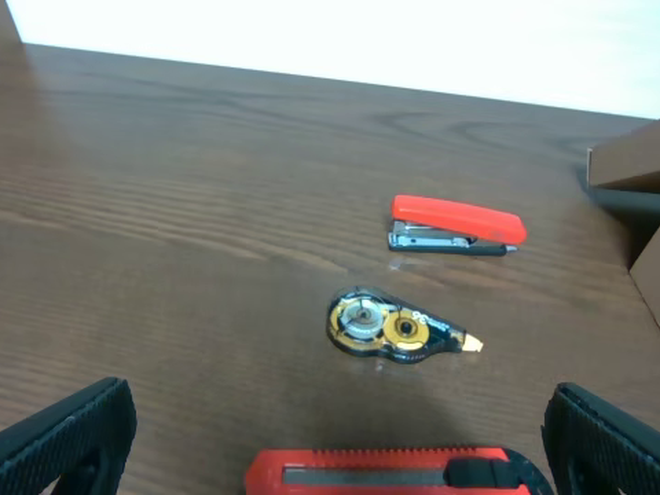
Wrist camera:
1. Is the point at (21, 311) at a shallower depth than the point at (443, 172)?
yes
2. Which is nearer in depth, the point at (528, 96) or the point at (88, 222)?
the point at (88, 222)
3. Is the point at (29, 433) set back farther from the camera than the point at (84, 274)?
no
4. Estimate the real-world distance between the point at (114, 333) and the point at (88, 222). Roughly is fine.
12 centimetres
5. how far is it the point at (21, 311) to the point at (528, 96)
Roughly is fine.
58 centimetres
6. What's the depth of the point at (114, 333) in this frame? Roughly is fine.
28 centimetres
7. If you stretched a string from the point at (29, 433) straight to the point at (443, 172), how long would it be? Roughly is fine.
41 centimetres
